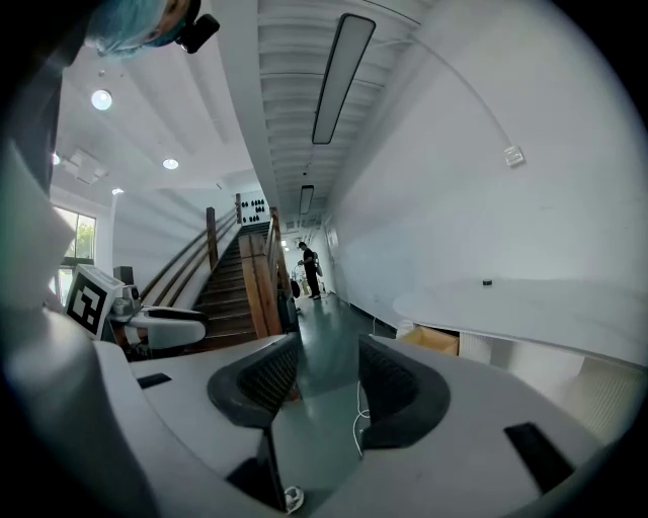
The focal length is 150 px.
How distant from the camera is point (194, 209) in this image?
7.986 feet

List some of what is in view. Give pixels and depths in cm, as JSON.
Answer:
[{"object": "drawer", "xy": [436, 339], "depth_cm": 55.5}]

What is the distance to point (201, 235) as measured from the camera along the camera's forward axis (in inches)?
98.78

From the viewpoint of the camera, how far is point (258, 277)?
972mm

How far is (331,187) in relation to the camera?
3169mm

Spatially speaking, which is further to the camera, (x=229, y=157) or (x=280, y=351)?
(x=229, y=157)

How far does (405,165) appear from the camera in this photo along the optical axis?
1.113m

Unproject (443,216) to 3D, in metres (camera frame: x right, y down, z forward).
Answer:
(0.823, -0.299, 0.884)

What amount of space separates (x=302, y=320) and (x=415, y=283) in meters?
2.338

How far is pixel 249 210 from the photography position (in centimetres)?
544.3

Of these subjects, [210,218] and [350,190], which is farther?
[210,218]

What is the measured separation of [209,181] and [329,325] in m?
4.815

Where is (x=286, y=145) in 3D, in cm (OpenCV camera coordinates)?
(-52.5, -151.7, 172.2)

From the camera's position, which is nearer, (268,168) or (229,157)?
(268,168)

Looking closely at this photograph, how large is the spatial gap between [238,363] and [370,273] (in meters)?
2.231

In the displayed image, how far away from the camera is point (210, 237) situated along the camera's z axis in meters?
2.811

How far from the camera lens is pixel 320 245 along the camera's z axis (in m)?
4.681

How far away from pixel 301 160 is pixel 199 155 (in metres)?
2.566
